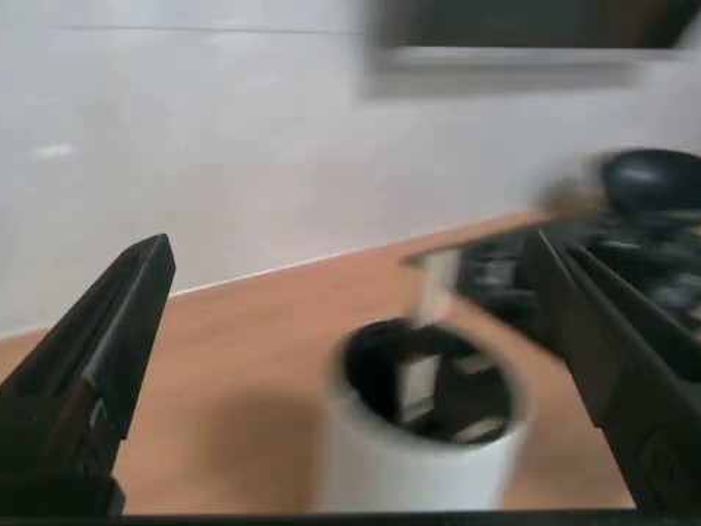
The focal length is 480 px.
For this image, determine the depth of the spot at pixel (x=495, y=196).
(a) 137.5 inches
(b) 43.8 inches
(c) 77.6 inches
=> (b)
Range to the spot at pixel (x=472, y=363)?
(a) 4.9 inches
(b) 15.0 inches
(c) 8.5 inches
(d) 2.8 inches
=> (b)
How far away from the viewer does the spot at pixel (x=352, y=95) sit?
(a) 53.0 inches
(b) 9.6 inches
(c) 17.0 inches
(d) 30.0 inches
=> (d)
Which is the more distant of the spot at pixel (x=244, y=97) and the spot at pixel (x=405, y=91)?
(a) the spot at pixel (x=244, y=97)
(b) the spot at pixel (x=405, y=91)
=> (b)
